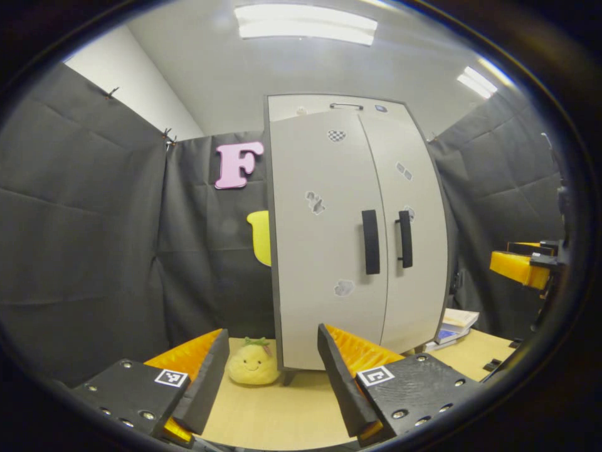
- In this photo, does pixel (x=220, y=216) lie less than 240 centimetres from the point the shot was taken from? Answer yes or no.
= yes
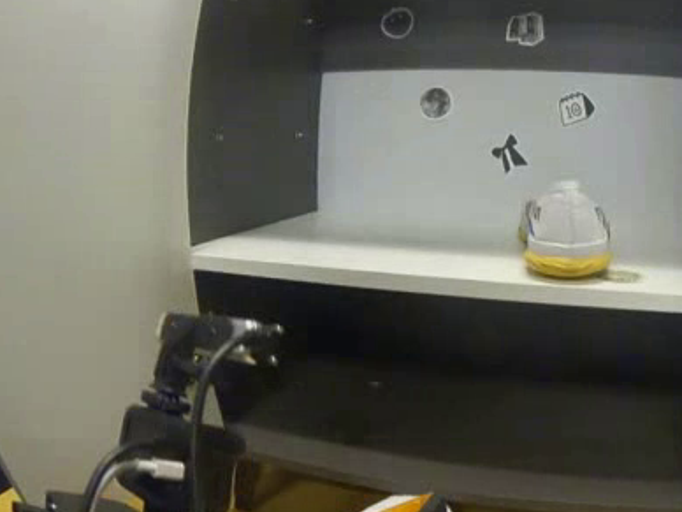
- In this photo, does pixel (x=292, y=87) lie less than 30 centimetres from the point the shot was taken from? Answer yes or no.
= no
